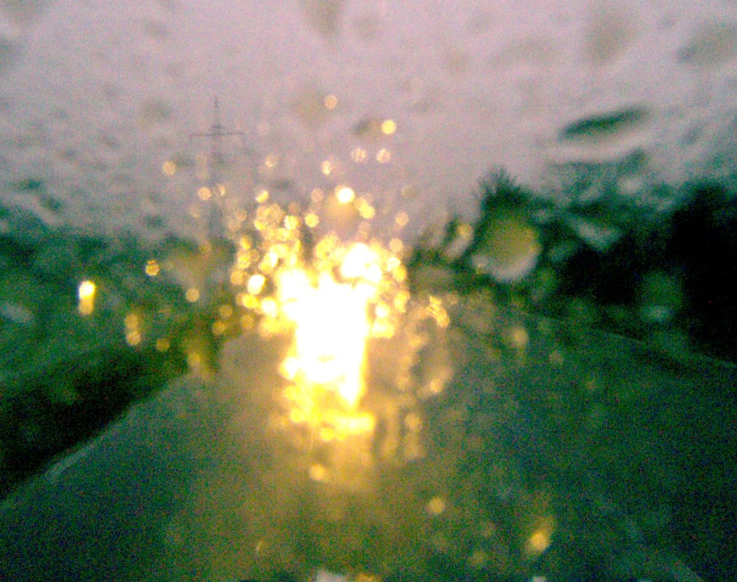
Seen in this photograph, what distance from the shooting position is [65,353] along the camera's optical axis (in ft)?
104

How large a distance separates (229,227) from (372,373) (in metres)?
50.3

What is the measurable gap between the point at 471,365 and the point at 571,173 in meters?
24.0

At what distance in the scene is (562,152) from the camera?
31340mm

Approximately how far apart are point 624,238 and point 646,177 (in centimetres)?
399

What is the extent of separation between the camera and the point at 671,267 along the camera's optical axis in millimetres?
20413

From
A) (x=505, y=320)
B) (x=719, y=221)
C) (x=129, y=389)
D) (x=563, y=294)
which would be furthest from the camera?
(x=563, y=294)

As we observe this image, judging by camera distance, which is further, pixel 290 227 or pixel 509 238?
pixel 290 227

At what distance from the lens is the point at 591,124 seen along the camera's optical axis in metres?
31.0

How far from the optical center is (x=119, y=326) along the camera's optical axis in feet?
154

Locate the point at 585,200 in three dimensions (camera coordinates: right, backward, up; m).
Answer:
(11.07, -32.07, 4.68)

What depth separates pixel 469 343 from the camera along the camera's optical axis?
41.7 ft

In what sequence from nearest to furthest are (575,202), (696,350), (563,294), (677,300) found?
(696,350)
(677,300)
(563,294)
(575,202)

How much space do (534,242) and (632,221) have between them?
40.5 feet

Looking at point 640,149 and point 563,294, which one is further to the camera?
point 640,149

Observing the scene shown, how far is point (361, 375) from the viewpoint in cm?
922

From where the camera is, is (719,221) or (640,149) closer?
(719,221)

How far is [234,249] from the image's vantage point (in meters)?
57.5

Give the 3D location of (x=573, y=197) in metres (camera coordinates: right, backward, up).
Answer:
(10.99, -33.69, 5.11)

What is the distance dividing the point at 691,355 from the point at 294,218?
49908 mm

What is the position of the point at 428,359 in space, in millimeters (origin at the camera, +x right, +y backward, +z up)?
(967, -10348, -1144)

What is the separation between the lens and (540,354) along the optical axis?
11.0m

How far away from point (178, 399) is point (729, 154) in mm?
18834
